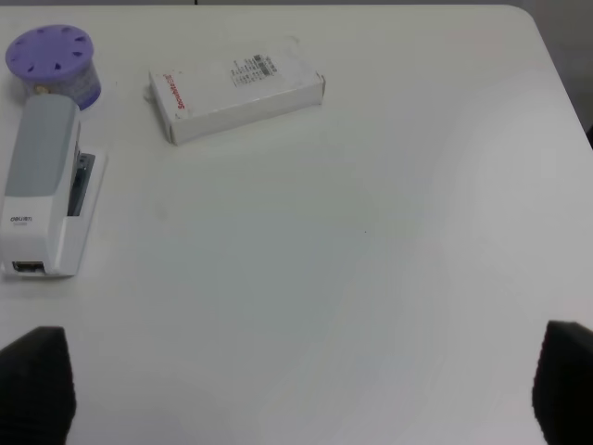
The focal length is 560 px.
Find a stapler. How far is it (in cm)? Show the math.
Position in the image: (54, 178)
Opposite edges: (31, 277), (72, 101)
Apparent size = sqrt((72 - 31)^2 + (277 - 101)^2) = 181 px
Physical size: about 13.6 cm
Distance = focal length * physical size / apparent size = 560 * 13.6 / 181 = 42.1 cm
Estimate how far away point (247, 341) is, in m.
0.397
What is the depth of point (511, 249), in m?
0.444
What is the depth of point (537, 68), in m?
0.578
